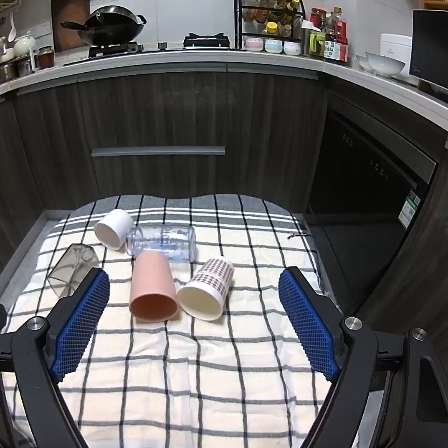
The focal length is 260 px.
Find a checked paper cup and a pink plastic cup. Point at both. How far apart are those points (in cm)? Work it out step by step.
Checked paper cup: pixel (208, 287), depth ≈ 34.8 cm
Pink plastic cup: pixel (152, 286), depth ≈ 34.8 cm
Offset across the image ≈ 8.0 cm
Depth offset = 34.8 − 34.8 = 0.0 cm
Straight-line distance = √(offset across the image² + depth offset²) = √(8.0² + 0.0²) = 8.0 cm
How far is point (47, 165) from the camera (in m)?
1.12
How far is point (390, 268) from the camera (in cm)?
49.4
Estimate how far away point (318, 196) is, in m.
1.01
